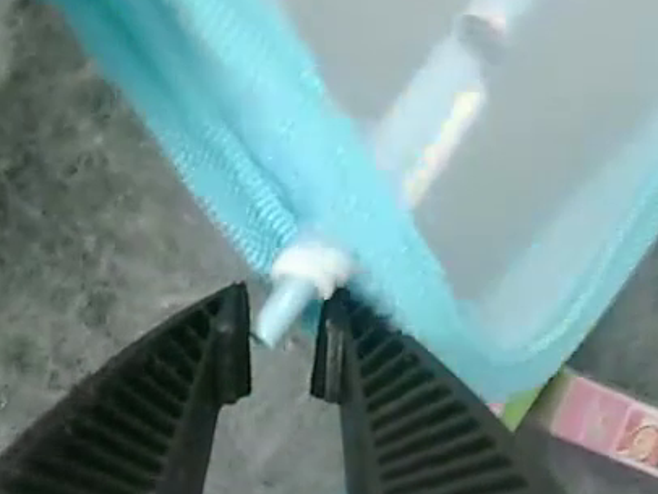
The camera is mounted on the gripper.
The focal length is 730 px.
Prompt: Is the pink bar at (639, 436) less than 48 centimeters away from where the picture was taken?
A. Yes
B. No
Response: A.

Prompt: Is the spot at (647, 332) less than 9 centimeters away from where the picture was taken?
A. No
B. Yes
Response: A.

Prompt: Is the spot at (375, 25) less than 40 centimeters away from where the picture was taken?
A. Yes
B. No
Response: A.

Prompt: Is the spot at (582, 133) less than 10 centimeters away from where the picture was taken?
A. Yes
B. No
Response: B.

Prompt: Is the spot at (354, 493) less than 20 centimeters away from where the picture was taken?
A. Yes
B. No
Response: A.

